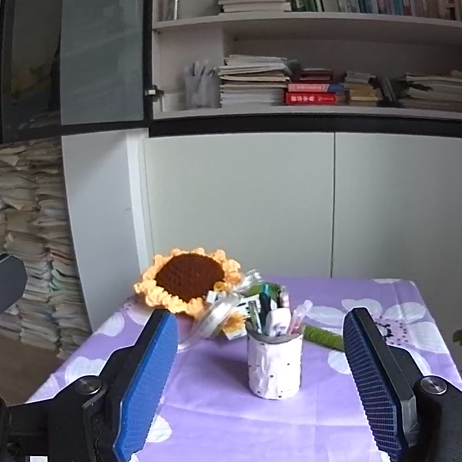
<question>If a horizontal line swept up the image from its bottom edge, which would it touch first, the crocheted sunflower or the cup?</question>
<answer>the cup</answer>
<question>Is this statement true or false: the crocheted sunflower is not to the right of the cup?</question>
<answer>true</answer>
<question>If the items were listed from top to bottom as they appear in the image, would the cup come after the crocheted sunflower?</question>
<answer>yes</answer>
<question>After a horizontal flip of the image, would the crocheted sunflower sit on the left side of the cup?</question>
<answer>no</answer>
<question>Would a depth camera at this viewpoint give the crocheted sunflower a greater depth reading than the cup?</question>
<answer>yes</answer>
